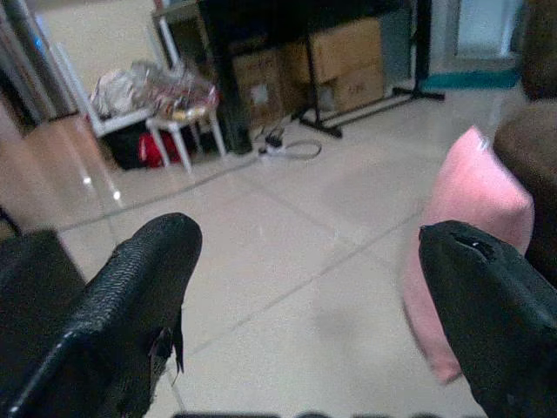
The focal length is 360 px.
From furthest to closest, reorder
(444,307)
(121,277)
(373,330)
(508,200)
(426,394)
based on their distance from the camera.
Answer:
(373,330)
(426,394)
(508,200)
(444,307)
(121,277)

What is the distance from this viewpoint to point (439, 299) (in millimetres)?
91

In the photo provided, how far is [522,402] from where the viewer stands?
0.208ft

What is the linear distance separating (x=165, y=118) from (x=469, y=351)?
5.358 ft

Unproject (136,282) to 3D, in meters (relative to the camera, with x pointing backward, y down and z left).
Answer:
(-0.066, 0.014, 0.028)

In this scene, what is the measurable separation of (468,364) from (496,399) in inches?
0.41

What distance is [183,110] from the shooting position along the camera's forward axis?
5.009 feet

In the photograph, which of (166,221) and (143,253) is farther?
(166,221)

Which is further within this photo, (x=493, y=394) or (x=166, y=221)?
(x=166, y=221)

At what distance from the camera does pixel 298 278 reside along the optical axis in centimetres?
92.8

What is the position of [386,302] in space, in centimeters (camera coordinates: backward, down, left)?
(-80.9, 21.3, -23.4)

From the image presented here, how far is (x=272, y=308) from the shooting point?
85.8 cm

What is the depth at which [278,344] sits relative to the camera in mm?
771

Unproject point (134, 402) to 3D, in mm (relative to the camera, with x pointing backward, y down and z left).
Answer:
(-69, 38, 29)

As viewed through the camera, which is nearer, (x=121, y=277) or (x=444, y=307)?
(x=121, y=277)

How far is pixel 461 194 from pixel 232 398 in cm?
55.2

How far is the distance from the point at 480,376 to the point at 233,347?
77.5cm

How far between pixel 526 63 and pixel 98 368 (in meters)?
0.822

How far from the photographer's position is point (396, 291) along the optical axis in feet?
2.728

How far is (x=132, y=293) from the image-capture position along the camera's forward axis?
0.065 metres

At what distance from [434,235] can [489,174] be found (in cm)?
50.0

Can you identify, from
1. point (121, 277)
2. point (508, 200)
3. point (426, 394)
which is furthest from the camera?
point (426, 394)

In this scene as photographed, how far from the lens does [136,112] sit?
1.739m
